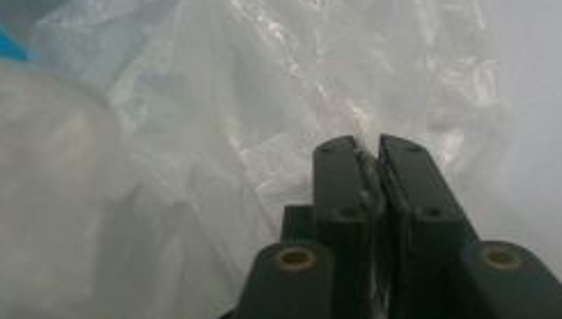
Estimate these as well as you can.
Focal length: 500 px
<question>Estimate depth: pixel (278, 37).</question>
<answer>Roughly 13.8 cm</answer>
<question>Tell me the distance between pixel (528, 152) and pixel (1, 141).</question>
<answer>Roughly 13.0 cm</answer>
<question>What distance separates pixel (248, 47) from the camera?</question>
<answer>Roughly 13.7 cm</answer>
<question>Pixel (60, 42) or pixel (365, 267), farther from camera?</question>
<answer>Pixel (60, 42)</answer>
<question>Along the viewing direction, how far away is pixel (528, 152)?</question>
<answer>Roughly 11.9 cm</answer>
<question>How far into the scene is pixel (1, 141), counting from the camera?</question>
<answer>Roughly 12.7 cm</answer>
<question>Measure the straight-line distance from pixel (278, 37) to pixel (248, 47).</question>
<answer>Roughly 0.9 cm</answer>
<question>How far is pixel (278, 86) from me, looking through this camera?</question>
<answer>Roughly 12.9 cm</answer>
